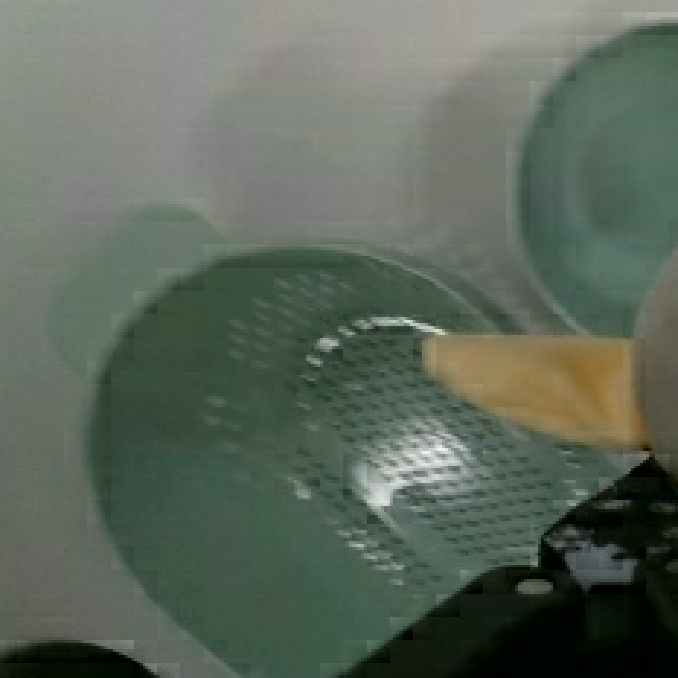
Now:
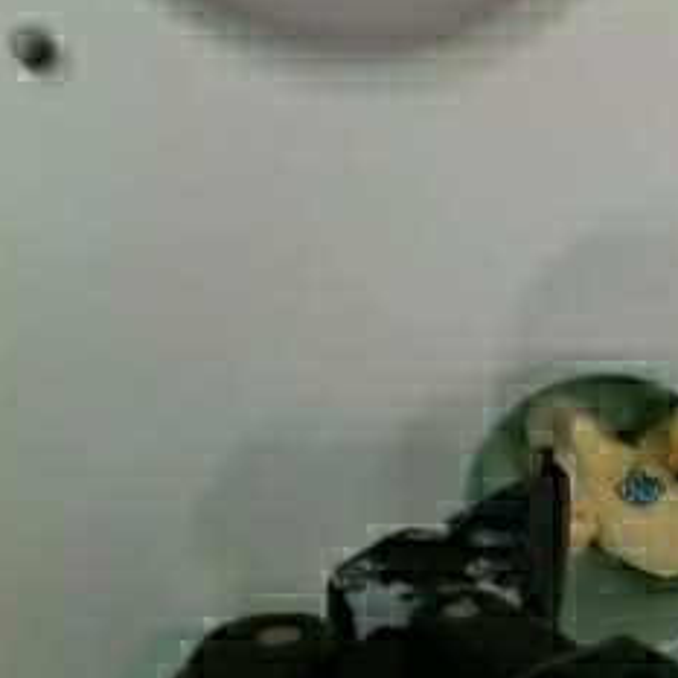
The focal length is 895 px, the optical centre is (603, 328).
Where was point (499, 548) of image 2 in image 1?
on the gripper
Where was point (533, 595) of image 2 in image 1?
on the gripper
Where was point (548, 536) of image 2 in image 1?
on the gripper
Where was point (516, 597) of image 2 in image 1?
on the gripper
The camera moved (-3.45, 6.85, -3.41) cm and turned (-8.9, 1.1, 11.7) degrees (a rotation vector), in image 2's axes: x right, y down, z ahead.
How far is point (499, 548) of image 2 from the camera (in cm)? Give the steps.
Match in image 1: it moves with the camera, so can't triangulate
Estimated depth ≈ 12.7 cm
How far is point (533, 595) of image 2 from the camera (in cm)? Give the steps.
Match in image 1: it moves with the camera, so can't triangulate
Estimated depth ≈ 11.1 cm
